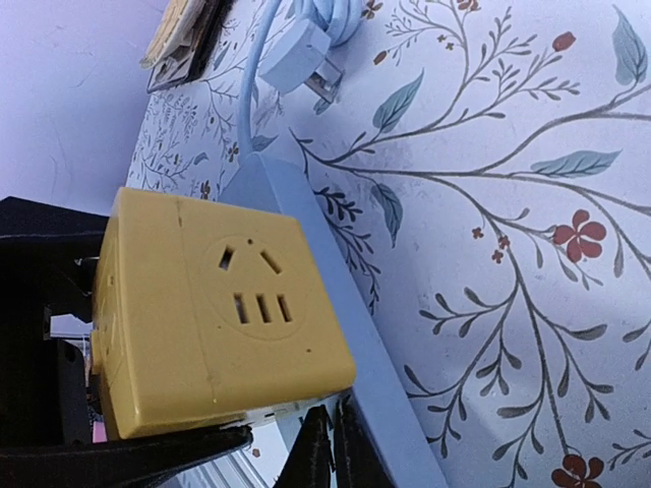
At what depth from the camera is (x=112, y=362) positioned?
0.067 m

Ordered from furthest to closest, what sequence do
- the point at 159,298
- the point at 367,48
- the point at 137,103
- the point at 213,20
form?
the point at 137,103, the point at 213,20, the point at 367,48, the point at 159,298

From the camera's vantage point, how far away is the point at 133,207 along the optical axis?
0.249 feet

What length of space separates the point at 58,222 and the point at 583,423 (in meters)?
0.169

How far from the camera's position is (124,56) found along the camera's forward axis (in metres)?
0.475

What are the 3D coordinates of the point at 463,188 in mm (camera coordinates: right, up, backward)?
(46, 18, -111)

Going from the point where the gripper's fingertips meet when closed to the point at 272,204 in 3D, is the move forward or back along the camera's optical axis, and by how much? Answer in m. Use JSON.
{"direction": "forward", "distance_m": 0.029}

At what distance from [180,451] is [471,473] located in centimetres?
9.2

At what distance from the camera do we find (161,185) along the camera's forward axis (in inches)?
13.76

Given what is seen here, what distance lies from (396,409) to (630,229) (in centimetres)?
8.5

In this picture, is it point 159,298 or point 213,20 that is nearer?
point 159,298

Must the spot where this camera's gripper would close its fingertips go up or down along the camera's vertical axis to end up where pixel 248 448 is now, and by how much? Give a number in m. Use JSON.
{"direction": "down", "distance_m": 0.073}

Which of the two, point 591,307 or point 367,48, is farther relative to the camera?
point 367,48

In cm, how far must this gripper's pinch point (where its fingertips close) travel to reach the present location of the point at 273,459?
10.3

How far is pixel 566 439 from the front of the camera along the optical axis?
74 mm

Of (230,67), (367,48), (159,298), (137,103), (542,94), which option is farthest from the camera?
(137,103)

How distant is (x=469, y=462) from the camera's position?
94 millimetres

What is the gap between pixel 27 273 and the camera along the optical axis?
85 millimetres

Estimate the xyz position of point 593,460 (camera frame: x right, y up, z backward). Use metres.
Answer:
(0.077, -0.063, -0.066)

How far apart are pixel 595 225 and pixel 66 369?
0.604ft

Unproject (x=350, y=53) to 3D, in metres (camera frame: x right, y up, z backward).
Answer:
(0.012, 0.096, -0.159)

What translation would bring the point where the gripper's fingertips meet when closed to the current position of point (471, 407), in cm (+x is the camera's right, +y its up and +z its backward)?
(4.6, -0.2, -0.5)

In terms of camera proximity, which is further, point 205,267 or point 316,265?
point 316,265

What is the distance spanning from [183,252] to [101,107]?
23.38 inches

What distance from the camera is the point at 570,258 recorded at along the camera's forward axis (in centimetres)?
8.3

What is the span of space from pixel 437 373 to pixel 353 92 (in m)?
0.127

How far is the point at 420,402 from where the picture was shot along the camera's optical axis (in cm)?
11.2
